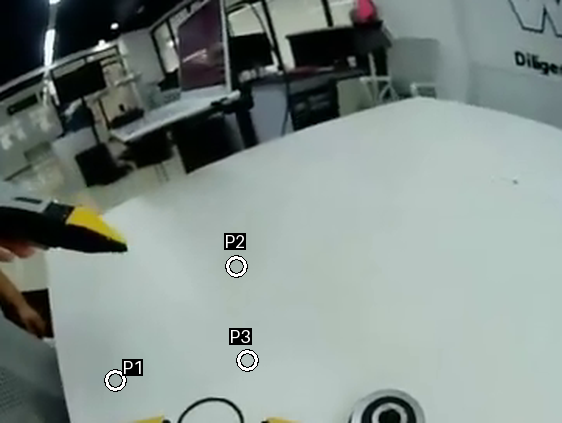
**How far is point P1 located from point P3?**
10.3 centimeters.

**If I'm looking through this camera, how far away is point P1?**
20.0 centimeters.

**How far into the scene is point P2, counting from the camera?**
31.3 centimeters.

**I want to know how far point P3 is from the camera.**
21.1 centimeters.

